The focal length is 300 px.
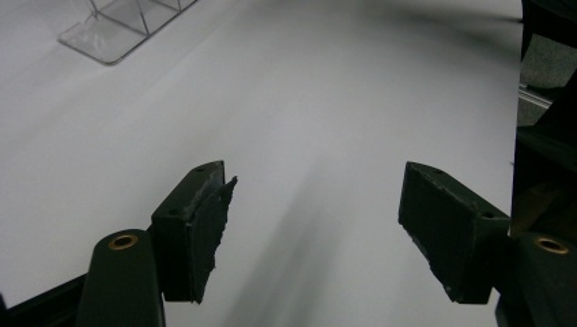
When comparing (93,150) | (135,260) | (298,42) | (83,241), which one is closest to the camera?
(135,260)

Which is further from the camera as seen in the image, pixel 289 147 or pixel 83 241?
pixel 289 147

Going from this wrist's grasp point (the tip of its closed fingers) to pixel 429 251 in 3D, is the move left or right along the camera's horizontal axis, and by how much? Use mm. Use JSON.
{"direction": "right", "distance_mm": 32}

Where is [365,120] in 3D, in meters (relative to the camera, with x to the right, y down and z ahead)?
(0.059, -0.033, 0.227)

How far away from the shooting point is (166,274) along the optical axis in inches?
2.75

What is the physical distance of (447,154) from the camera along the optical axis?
22.0 cm

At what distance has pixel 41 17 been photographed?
244 millimetres

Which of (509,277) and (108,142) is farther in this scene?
(108,142)

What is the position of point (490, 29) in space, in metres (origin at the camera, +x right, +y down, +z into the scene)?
(0.214, -0.142, 0.310)

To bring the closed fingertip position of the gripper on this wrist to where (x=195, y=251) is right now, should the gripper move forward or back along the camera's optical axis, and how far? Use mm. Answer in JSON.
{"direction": "back", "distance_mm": 42}

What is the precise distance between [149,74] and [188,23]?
67 millimetres

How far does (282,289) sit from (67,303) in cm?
11.6

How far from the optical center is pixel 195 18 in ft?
0.868

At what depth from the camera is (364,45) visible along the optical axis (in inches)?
10.73

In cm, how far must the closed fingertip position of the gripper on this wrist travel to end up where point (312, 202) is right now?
7.7

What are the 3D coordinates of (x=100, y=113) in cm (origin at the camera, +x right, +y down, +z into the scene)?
(-13.1, -3.5, 20.4)

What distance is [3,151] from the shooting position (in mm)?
182

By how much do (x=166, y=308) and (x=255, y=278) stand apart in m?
0.046

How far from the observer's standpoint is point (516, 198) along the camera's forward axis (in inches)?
11.82

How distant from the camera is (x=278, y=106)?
22.4cm

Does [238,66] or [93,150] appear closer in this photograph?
[93,150]

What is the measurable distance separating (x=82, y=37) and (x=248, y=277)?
0.752 ft

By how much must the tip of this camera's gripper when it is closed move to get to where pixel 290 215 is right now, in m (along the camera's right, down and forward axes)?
(-0.008, 0.025, 0.069)

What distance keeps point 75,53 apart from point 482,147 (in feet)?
1.065

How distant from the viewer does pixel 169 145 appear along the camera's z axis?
19.7 centimetres

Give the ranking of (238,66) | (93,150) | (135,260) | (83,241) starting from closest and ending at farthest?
(135,260) < (83,241) < (93,150) < (238,66)

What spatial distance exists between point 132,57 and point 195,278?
0.221 m
